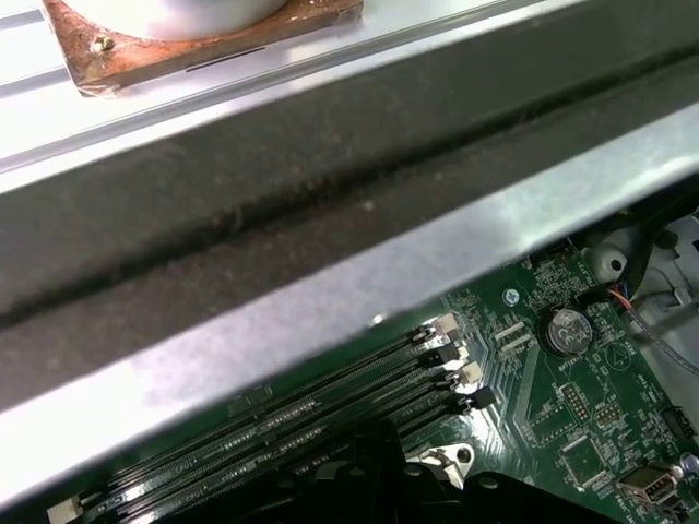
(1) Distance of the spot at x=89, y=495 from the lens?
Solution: approx. 15 centimeters
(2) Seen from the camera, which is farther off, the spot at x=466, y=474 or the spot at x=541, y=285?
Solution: the spot at x=541, y=285
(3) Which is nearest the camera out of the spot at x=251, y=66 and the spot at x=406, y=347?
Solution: the spot at x=406, y=347
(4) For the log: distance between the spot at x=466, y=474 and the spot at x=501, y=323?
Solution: approx. 6 centimeters
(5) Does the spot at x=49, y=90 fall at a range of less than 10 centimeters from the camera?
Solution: no
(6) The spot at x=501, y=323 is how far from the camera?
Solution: approx. 19 centimeters
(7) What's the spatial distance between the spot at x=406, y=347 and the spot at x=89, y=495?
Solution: approx. 13 centimeters
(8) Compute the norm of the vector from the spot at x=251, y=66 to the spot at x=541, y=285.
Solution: approx. 19 centimeters
